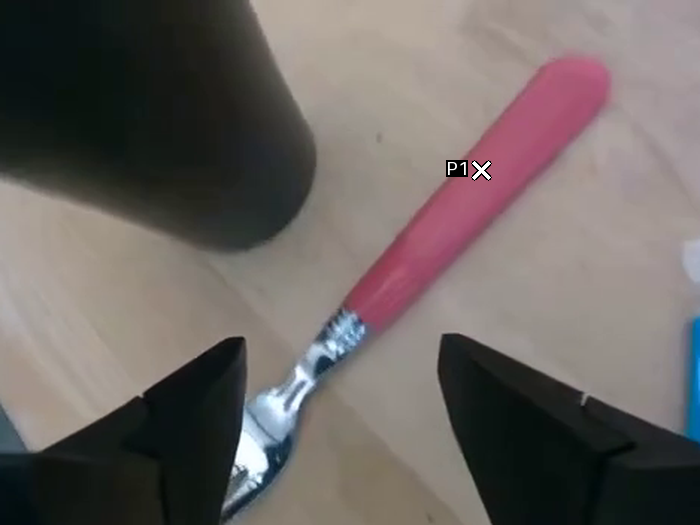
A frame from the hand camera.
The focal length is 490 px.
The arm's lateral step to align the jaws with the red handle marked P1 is four centimetres right.
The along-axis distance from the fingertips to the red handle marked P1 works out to four centimetres.
